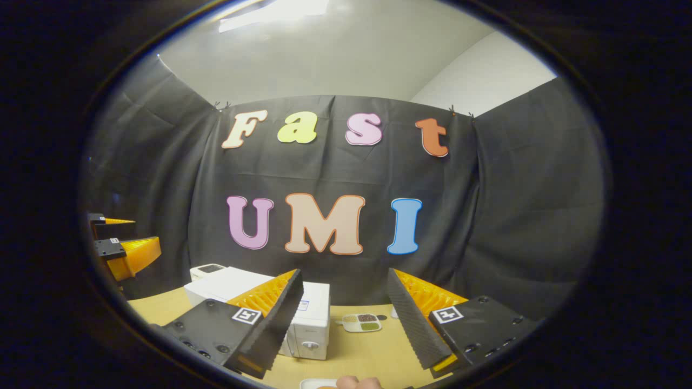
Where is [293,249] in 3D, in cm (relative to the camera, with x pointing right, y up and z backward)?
(-25.7, -28.5, -77.9)

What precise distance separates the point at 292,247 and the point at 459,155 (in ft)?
3.598

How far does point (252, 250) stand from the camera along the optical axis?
2.478 feet

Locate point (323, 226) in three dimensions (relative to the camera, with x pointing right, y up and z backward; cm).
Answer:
(-11.0, -15.2, -79.9)

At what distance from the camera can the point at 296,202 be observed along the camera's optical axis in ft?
2.639

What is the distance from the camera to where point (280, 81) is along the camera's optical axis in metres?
1.434

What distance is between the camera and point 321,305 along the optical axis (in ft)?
1.313

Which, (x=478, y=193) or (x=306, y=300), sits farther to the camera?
(x=478, y=193)

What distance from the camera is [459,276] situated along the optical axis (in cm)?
78.3

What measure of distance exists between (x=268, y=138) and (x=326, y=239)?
2.233ft

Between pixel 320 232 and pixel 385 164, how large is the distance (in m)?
0.493

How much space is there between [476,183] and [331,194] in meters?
0.848

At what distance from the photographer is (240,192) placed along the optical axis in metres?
0.778

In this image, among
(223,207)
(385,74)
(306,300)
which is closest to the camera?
(306,300)

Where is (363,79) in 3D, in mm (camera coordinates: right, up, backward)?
(178, 1444, -1436)

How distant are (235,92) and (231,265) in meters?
2.108

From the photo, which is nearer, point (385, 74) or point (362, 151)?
point (362, 151)

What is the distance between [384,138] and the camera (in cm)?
85.8

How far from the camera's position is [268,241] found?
2.532 feet

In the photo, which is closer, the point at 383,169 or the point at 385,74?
the point at 383,169

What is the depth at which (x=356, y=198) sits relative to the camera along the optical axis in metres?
0.819

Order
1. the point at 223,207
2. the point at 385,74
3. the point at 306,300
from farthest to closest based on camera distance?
the point at 385,74
the point at 223,207
the point at 306,300

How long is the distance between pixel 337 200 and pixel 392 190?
0.903ft
